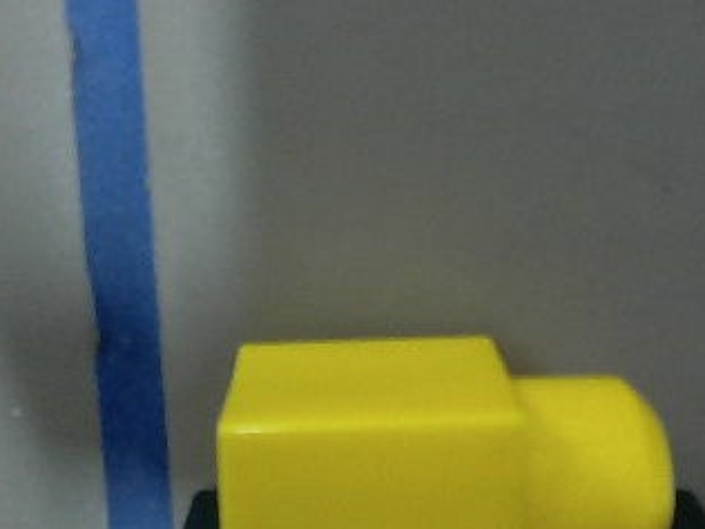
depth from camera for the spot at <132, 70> 5.9 in
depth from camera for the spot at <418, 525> 5.0 in
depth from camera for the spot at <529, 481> 5.3 in
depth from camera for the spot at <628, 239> 6.1 in
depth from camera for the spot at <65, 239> 6.2 in
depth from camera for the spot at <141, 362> 6.4 in
